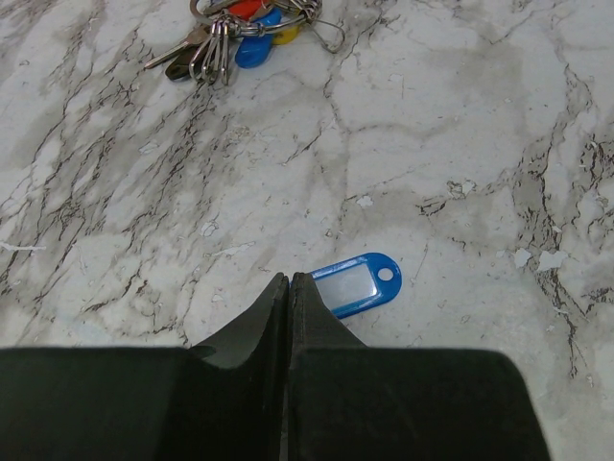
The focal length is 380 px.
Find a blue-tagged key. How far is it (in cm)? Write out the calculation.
Position in the image: (355, 285)
Endpoints: (351, 259), (368, 309)
Size in pixels = √((368 − 351)² + (309 − 259)²) = 53 px
True size ≈ 2.1 cm
Depth = focal length × true size ÷ size in pixels = 380 × 2.1 ÷ 53 = 15.1 cm
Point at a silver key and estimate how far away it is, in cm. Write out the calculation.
Position in the image: (199, 34)
Endpoints: (155, 66), (206, 29)
Size in pixels = √((206 − 155)² + (66 − 29)²) = 63 px
True size ≈ 4.1 cm
Depth = focal length × true size ÷ size in pixels = 380 × 4.1 ÷ 63 = 24.7 cm
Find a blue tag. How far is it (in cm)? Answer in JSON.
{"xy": [254, 48], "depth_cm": 22.3}
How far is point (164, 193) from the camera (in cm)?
18.8
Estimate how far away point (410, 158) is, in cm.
17.9
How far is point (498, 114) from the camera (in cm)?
18.5
